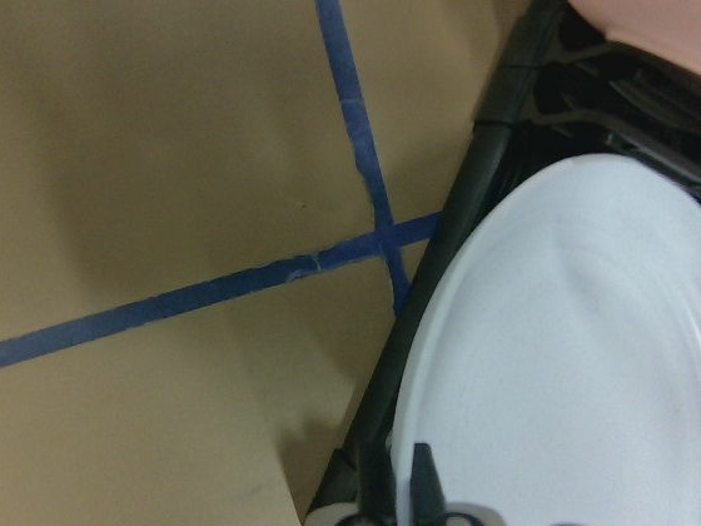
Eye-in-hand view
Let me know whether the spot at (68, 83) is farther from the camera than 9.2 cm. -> yes
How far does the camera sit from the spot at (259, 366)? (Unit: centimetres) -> around 24.3 cm
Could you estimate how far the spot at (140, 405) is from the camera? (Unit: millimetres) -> around 234 mm
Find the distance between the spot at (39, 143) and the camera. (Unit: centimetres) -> around 21.4 cm
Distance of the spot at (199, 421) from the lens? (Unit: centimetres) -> around 24.0 cm
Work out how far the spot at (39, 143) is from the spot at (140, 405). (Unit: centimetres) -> around 10.8 cm
